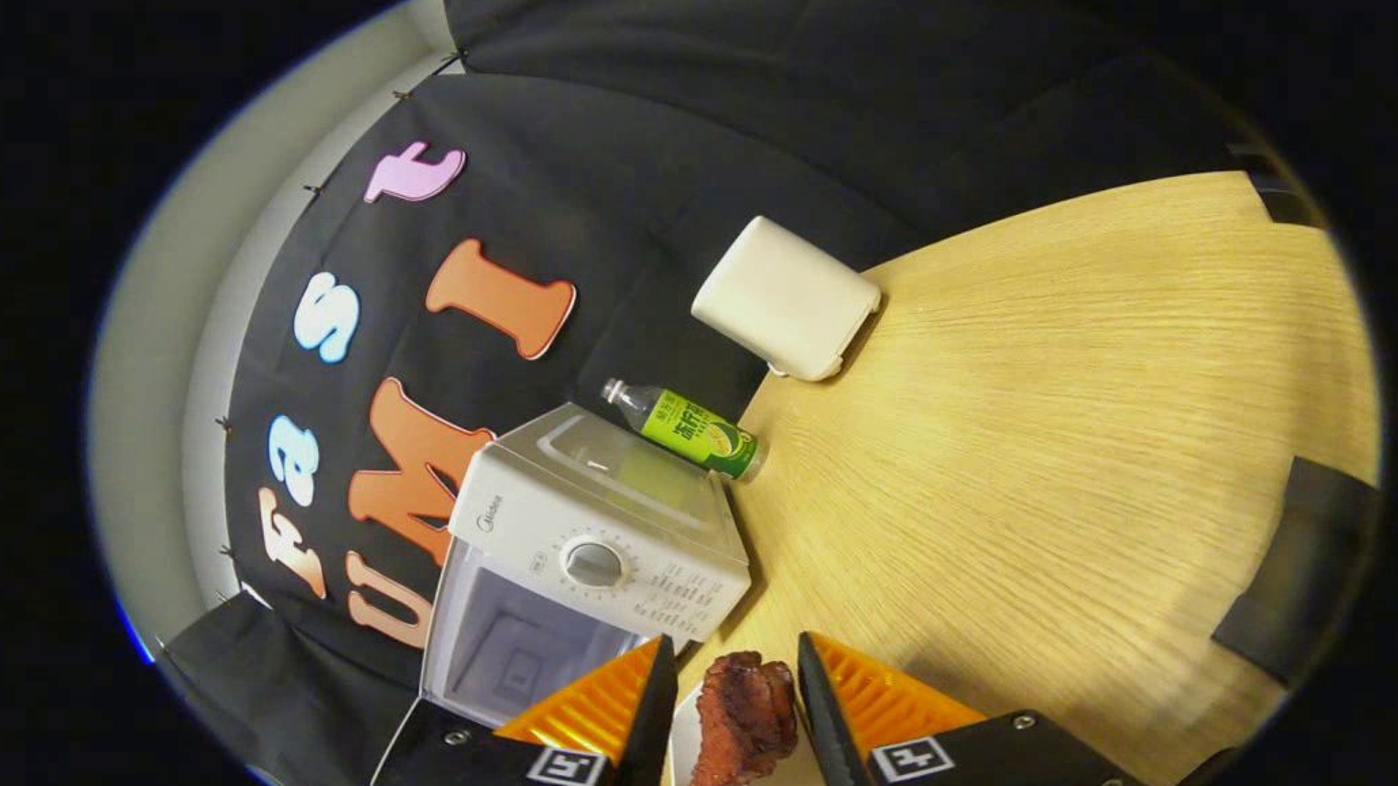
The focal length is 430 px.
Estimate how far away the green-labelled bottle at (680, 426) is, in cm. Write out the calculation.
Actual span: about 19.8 cm
Opposite edges: (601, 385), (750, 463)
Apparent span = sqrt((750 - 601)^2 + (463 - 385)^2) = 168 px
Distance from the camera = focal length * actual span / apparent span = 430 * 19.8 / 168 = 50.7 cm
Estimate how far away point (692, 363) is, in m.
0.727
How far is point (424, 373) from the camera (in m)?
0.669
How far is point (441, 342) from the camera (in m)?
0.662
